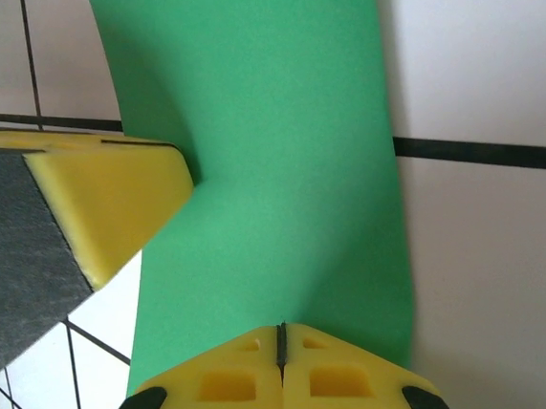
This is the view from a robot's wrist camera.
distance camera point [150, 171]
101 mm
Pick the nearer of point [502, 84] and point [257, 74].
point [502, 84]
camera to point [187, 313] distance pls
132 mm
How much is the distance from point [450, 16] to point [257, 74]?
45 mm
How far back from the lens is point [353, 364]?
70 mm
